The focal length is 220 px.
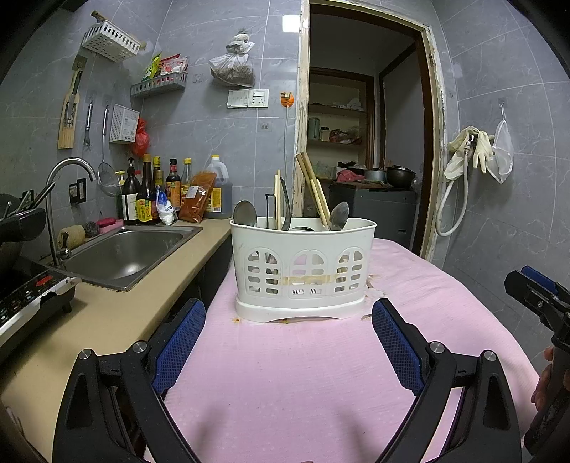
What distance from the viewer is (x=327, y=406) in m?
0.148

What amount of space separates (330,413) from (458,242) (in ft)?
3.625

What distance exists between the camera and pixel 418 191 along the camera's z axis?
1.247m

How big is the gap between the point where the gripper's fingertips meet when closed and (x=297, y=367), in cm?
11.8

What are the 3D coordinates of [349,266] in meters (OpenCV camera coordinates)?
(0.078, 0.032, 0.262)

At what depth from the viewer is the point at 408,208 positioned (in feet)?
4.260

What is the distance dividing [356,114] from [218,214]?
1.932 m

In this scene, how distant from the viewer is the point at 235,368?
191mm

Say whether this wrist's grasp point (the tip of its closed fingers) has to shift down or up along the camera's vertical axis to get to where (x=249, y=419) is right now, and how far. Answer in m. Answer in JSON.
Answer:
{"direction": "down", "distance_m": 0.112}

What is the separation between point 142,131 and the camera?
71.5 cm

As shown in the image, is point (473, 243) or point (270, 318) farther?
point (473, 243)

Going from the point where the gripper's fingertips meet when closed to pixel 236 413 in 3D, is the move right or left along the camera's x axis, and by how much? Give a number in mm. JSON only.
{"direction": "left", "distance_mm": 42}

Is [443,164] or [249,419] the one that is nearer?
[249,419]

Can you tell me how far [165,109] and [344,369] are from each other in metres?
1.102

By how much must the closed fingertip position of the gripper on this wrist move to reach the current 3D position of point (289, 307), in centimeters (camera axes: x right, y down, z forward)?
(0.4, 5.0, 13.9)

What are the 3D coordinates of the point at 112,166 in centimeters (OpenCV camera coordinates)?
(-70.1, -29.8, 63.8)

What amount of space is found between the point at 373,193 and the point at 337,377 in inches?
48.90

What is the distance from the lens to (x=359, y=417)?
5.27 inches

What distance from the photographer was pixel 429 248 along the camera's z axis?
0.967 m

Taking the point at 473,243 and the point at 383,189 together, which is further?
the point at 383,189

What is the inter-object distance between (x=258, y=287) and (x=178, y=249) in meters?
0.325

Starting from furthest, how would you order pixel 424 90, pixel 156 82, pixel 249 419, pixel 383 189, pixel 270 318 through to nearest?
1. pixel 383 189
2. pixel 424 90
3. pixel 156 82
4. pixel 270 318
5. pixel 249 419

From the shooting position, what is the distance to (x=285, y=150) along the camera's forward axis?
33.01 inches

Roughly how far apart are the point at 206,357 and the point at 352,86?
2544 millimetres

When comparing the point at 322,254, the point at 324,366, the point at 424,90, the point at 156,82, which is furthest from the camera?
the point at 424,90

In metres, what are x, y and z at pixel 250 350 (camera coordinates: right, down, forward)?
(-0.040, 0.122, 0.219)

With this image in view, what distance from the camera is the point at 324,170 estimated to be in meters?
2.094
